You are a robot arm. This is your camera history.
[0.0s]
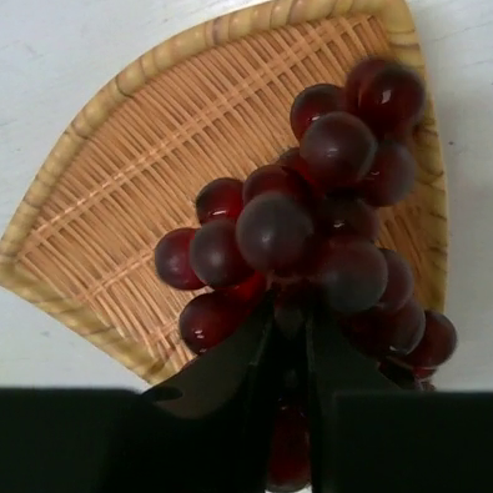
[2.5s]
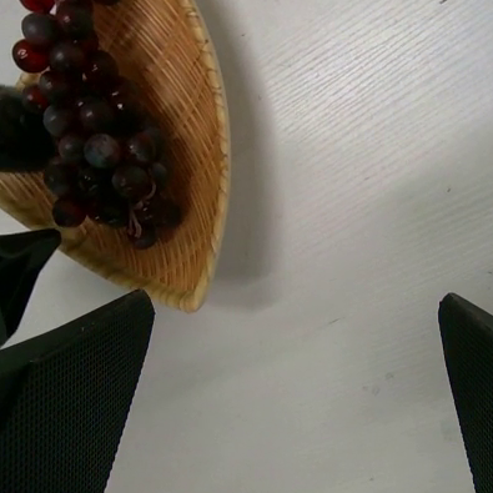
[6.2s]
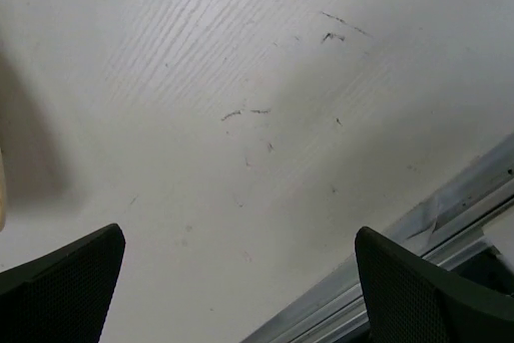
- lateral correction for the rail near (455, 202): right
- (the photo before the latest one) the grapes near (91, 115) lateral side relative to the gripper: left
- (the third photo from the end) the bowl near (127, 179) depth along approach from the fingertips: 0.088 m
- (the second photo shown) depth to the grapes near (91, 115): 0.287 m
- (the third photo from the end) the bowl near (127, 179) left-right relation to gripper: left
